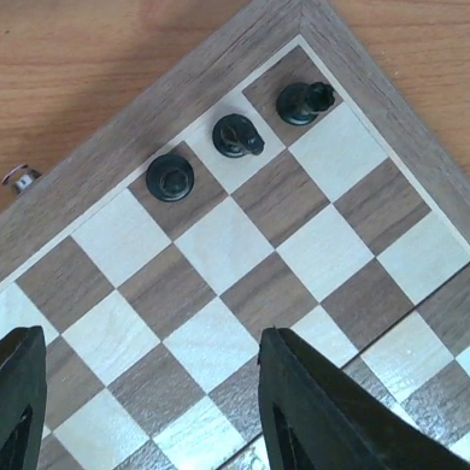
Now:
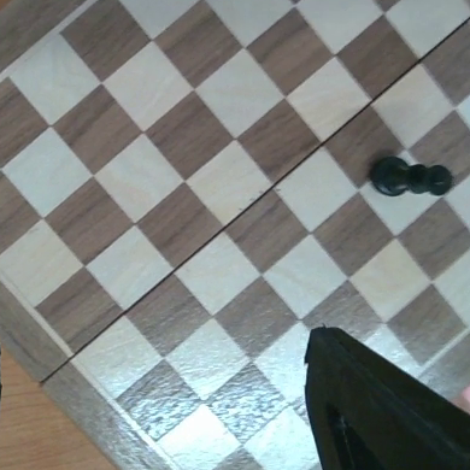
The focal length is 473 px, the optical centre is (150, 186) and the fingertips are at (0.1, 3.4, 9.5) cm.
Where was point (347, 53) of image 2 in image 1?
[334, 301]
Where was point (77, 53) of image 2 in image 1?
[34, 303]
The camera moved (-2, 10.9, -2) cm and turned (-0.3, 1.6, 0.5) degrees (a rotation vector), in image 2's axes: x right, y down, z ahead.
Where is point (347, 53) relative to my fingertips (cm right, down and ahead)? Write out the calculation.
Match in image 1: (334, 301)
Lens distortion: small
Corrected for the turn = (334, 301) rotated by (0.3, -1.6, -0.5) degrees = (320, 296)
Shift in y = 296 - 53 = 243 px
Pixels from centre = 296 - 186 = 110 px
Depth = (focal length * move down - pixels from centre * move ahead) / shift = (473 * 10.9 - 110 * (-2)) / 243 = (5155.7 - (-220)) / 243 = 5375.7 / 243 = 22.1 cm
Right of the camera = (x - centre x) * depth / focal length = (347 - 150) * 22.1 / 473 = 9.2 cm
Down from the camera = (y - centre y) * depth / focal length = (53 - 186) * 22.1 / 473 = -6.2 cm
From the fingertips = (right, down, depth) - fingertips = (9.2, -6.2, 22.1) - (0.1, 3.4, 9.5) = (9.1, -9.6, 12.6) cm
Between the fingers? no
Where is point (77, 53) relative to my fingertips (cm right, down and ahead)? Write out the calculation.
Match in image 1: (34, 303)
Lens distortion: small
Corrected for the turn = (34, 303) rotated by (0.3, -1.6, -0.5) degrees = (21, 302)
Shift in y = 302 - 53 = 249 px
Pixels from centre = 302 - 186 = 116 px
Depth = (focal length * move down - pixels from centre * move ahead) / shift = (473 * 10.9 - 116 * (-2)) / 249 = (5155.7 - (-232)) / 249 = 5387.7 / 249 = 21.6 cm
Right of the camera = (x - centre x) * depth / focal length = (77 - 150) * 21.6 / 473 = -3.3 cm
Down from the camera = (y - centre y) * depth / focal length = (53 - 186) * 21.6 / 473 = -6.1 cm
From the fingertips = (right, down, depth) - fingertips = (-3.3, -6.1, 21.6) - (0.1, 3.4, 9.5) = (-3.4, -9.5, 12.1) cm
Between the fingers? no
